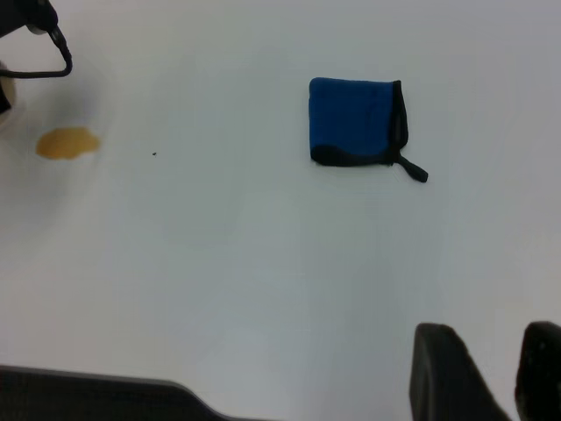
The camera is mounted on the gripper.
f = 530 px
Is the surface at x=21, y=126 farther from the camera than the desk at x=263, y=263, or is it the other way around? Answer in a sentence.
Comparing the surface at x=21, y=126 with the desk at x=263, y=263, the object at greater depth is the surface at x=21, y=126.
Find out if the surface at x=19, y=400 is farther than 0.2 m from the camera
Yes.
